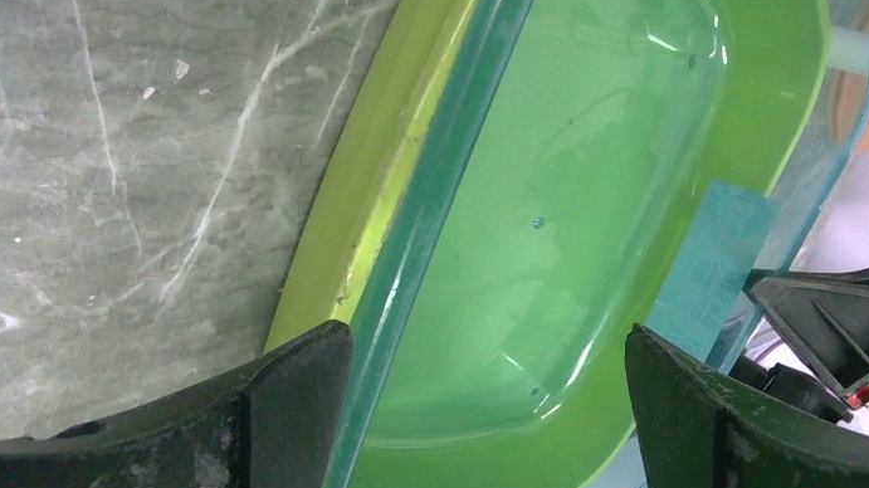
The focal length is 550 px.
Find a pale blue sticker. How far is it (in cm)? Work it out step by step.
Pixel: (737, 214)
Edge pixels: (678, 253), (742, 283)
Apparent size = sqrt((742 - 678)^2 + (283 - 253)^2) = 71 px
Physical size ≈ 4.4 cm
Distance from the camera = focal length * physical size / apparent size = 550 * 4.4 / 71 = 34.1 cm
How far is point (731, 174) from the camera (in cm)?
36.6
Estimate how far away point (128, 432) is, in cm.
7.4
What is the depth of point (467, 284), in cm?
32.9
